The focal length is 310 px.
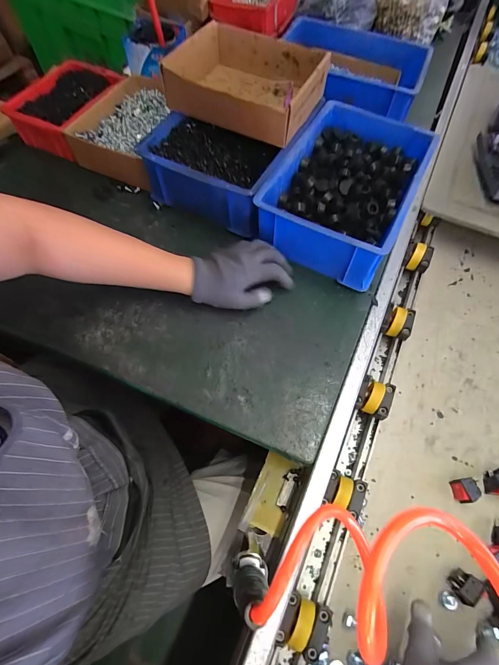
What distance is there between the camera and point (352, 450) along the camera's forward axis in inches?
16.46

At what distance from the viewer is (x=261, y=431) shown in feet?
1.208

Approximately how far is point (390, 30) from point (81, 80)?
697mm

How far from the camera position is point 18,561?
0.617ft

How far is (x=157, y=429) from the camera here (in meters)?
0.550

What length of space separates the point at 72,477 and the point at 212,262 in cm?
31.0

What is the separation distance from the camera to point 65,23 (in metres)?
0.941

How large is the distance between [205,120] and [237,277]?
0.307 metres

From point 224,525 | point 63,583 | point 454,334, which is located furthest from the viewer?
point 454,334

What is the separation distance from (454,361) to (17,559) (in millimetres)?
609

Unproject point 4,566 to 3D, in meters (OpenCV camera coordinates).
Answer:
(-0.155, 0.150, 0.179)

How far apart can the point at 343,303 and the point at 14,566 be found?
45.3 centimetres

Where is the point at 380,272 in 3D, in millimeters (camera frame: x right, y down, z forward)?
(209, -88, 497)

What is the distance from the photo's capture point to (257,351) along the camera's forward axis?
428 millimetres

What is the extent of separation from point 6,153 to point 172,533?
3.200 ft

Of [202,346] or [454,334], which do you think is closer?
[202,346]

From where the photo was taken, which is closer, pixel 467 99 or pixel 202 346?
pixel 202 346

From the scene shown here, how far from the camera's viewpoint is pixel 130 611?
36.4cm

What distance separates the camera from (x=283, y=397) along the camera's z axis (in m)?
0.392

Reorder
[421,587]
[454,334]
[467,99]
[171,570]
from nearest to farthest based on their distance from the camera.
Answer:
1. [421,587]
2. [171,570]
3. [454,334]
4. [467,99]

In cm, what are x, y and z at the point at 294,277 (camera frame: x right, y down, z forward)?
(7.1, -7.7, 48.3)

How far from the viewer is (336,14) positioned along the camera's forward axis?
78.1 cm

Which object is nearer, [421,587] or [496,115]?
[421,587]
